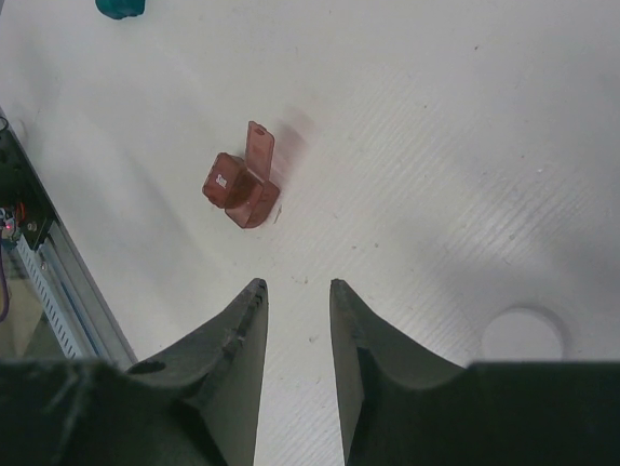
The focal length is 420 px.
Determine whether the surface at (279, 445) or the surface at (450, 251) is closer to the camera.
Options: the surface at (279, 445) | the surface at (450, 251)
the surface at (450, 251)
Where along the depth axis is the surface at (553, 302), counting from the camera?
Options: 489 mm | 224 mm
224 mm
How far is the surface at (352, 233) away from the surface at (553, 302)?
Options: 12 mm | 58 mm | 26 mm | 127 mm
127 mm
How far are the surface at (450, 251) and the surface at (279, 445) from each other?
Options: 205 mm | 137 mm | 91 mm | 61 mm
205 mm
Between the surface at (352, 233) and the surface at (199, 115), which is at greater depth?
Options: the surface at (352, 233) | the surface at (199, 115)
the surface at (199, 115)
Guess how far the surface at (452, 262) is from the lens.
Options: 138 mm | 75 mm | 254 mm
254 mm
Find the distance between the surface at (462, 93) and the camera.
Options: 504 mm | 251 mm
251 mm
